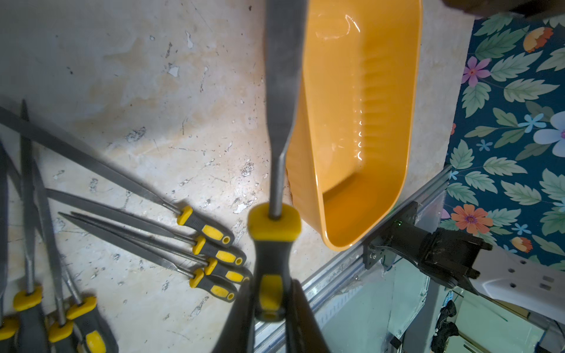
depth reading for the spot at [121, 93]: 14 centimetres.
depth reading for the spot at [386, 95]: 24 centimetres.
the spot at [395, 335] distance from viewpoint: 67 centimetres.
